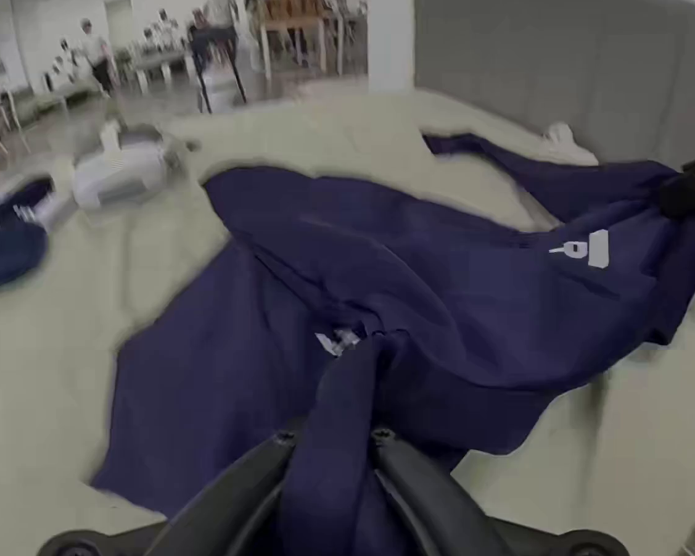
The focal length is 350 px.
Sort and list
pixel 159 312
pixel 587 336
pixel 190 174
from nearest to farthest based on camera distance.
1. pixel 587 336
2. pixel 159 312
3. pixel 190 174

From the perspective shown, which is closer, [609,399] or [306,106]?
[609,399]

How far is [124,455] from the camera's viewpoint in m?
0.180

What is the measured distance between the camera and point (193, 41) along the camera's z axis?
2215mm

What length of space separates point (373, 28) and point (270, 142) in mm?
1069

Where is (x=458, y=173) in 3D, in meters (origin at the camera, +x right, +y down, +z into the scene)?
(0.175, -0.164, 0.519)

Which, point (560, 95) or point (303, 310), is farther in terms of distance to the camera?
point (560, 95)

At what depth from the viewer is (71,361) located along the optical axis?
251 mm

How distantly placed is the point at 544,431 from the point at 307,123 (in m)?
0.710

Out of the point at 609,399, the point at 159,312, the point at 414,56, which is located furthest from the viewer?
the point at 414,56

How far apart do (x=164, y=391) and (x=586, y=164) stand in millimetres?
737

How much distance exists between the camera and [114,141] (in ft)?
1.433

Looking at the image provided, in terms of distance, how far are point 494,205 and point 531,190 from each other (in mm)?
71

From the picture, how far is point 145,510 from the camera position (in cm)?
16.8

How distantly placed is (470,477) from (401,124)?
2.260 ft

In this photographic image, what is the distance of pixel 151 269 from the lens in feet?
1.144

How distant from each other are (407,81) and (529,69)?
0.544 metres

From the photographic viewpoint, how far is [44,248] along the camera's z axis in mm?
379

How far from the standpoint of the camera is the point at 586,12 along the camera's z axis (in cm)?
43.5

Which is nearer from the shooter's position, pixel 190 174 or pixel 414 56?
pixel 190 174

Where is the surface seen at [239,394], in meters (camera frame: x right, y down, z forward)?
(-0.065, 0.071, 0.198)

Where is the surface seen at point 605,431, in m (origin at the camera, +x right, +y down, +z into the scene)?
(0.195, 0.115, 0.202)

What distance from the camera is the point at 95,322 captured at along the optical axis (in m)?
0.288
